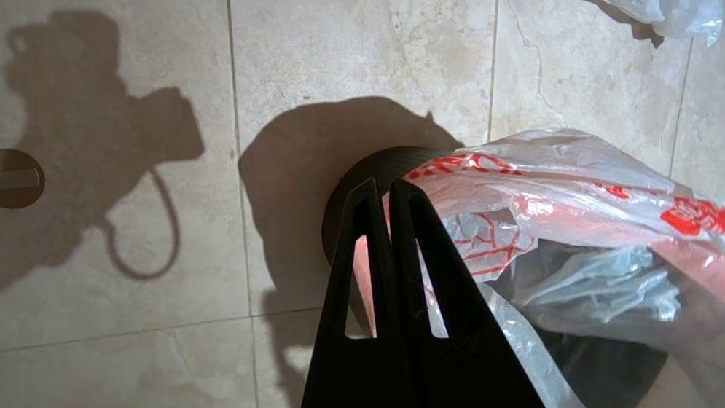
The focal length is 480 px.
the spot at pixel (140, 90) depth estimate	18.3 inches
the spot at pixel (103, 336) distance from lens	20.0 inches
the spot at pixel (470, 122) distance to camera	23.0 inches
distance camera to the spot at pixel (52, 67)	17.2 inches
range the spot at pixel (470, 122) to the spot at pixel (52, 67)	17.6 inches
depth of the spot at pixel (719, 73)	26.8 inches
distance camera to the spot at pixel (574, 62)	23.9 inches
